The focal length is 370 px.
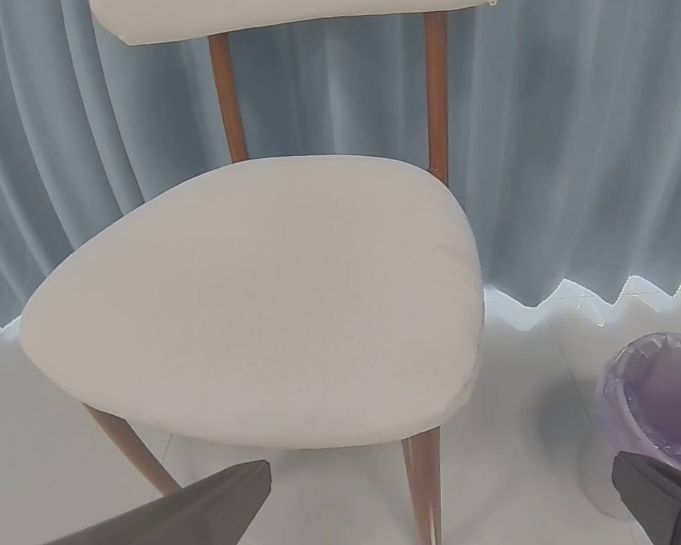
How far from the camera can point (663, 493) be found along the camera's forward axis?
0.169 ft

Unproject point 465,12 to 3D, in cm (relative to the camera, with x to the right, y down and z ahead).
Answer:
(15.2, -36.2, 42.1)

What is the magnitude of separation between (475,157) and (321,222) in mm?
340

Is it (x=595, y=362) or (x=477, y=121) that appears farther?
(x=595, y=362)

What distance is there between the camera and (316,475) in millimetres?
588

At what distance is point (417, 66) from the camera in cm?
55.6

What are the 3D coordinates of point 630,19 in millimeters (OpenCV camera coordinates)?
(450, -438, 409)

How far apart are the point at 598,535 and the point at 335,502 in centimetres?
42.2

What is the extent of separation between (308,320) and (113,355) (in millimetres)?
142

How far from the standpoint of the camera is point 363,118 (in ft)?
1.891

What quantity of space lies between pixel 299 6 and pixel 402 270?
331mm

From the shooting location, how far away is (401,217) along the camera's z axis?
32.6 cm

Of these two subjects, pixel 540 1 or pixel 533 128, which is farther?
pixel 533 128

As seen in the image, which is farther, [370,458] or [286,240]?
[370,458]

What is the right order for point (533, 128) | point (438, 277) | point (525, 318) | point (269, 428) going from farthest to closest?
point (525, 318) → point (533, 128) → point (438, 277) → point (269, 428)

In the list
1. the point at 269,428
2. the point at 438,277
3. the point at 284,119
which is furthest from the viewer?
the point at 284,119

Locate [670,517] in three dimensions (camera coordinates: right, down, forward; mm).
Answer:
(67, 54, 48)

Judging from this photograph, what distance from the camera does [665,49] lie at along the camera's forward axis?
0.398 metres

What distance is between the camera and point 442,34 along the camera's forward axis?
394mm

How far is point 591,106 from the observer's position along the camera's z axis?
470mm

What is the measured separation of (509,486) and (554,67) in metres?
0.684

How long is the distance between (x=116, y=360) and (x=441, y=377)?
0.712 ft

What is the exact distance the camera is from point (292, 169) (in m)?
0.452
